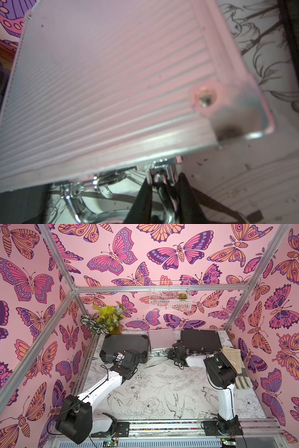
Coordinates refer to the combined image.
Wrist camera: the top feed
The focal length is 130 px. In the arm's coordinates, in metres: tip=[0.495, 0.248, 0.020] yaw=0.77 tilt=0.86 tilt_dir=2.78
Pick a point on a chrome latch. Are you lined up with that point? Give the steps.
Chrome latch: at (159, 174)
Spot straight below the gripper: (165, 181)
Offset right in the picture ~ 0.002 m
Offset up in the picture ~ 0.006 m
Picture right, in the arm's axes = (cos(yaw), sin(yaw)) = (cos(0.77), sin(0.77)) = (0.718, 0.696)
Picture up, in the arm's axes = (-sin(yaw), cos(yaw)) = (-0.696, 0.718)
Move = offset right * picture right + offset up * picture up = 0.002 * (0.718, 0.696) + 0.006 * (-0.696, 0.718) = (-0.003, 0.006) m
Goal = tip + move = (0.495, 0.248) + (-0.003, 0.006) = (0.492, 0.254) m
Length of the move = sqrt((-0.003)**2 + 0.006**2) = 0.007 m
Lined up (within 0.02 m)? 0.007 < 0.02, so yes
